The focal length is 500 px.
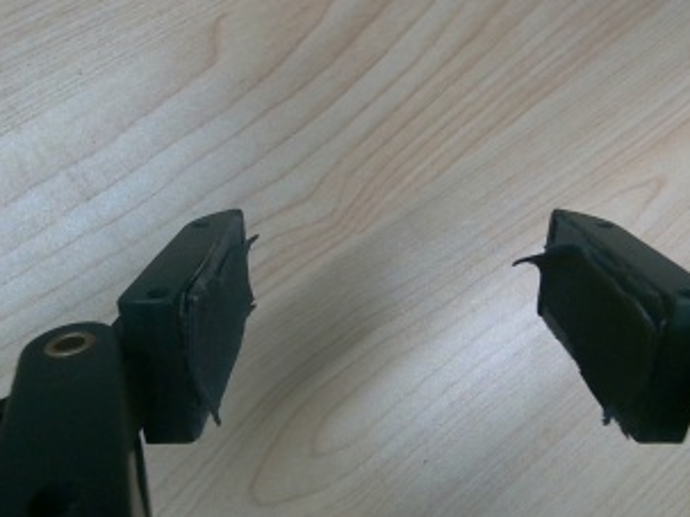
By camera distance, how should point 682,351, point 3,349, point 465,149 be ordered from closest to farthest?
point 682,351 < point 3,349 < point 465,149

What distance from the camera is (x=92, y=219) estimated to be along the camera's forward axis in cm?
14.8

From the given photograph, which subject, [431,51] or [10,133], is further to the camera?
[431,51]

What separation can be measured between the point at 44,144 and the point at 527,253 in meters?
0.155

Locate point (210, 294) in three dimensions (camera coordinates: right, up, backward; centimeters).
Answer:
(-2.2, -0.6, -8.2)

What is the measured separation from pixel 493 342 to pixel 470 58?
0.099 meters

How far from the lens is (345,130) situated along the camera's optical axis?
162 millimetres

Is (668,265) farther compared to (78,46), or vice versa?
(78,46)

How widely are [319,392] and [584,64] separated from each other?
0.150 m

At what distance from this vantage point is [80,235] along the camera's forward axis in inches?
5.78

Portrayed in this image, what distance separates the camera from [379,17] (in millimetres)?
171

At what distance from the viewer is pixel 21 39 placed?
0.154m

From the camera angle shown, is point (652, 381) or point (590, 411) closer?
point (652, 381)

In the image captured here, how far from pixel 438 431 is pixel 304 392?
4.3 centimetres

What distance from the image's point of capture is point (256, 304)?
0.150 meters

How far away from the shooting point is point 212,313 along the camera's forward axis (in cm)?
8.3

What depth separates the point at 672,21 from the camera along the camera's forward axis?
18.7 cm

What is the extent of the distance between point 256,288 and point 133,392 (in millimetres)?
82

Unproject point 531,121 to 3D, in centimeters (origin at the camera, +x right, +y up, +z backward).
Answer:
(6.6, 4.8, -17.2)

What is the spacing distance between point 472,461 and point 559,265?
0.264 feet

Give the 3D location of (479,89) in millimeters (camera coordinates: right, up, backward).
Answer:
(47, 59, -171)

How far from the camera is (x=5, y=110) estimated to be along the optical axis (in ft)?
0.492

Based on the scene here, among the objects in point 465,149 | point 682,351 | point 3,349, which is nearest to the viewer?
point 682,351
